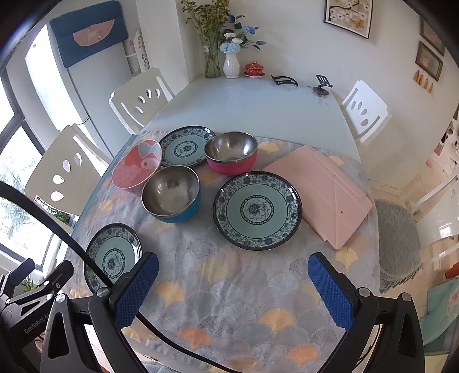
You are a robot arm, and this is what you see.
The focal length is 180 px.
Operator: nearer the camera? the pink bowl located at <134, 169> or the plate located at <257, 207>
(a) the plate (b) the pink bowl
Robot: a
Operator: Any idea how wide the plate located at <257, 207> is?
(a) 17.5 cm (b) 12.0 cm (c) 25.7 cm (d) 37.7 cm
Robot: a
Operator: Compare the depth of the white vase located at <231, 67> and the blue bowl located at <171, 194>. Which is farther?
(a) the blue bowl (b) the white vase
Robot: b
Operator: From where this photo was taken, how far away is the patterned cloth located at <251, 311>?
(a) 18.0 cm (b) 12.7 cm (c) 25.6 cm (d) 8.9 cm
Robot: c
